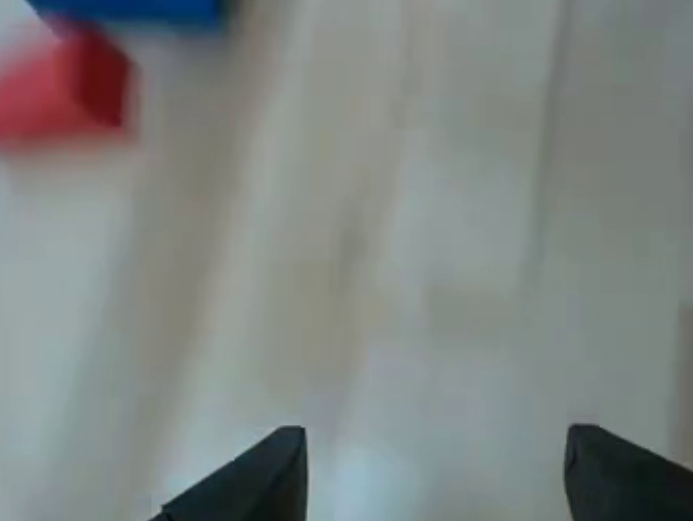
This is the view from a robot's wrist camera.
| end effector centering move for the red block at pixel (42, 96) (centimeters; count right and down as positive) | [-11.0, -5.7] |
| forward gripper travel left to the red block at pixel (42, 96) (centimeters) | 11.8 |
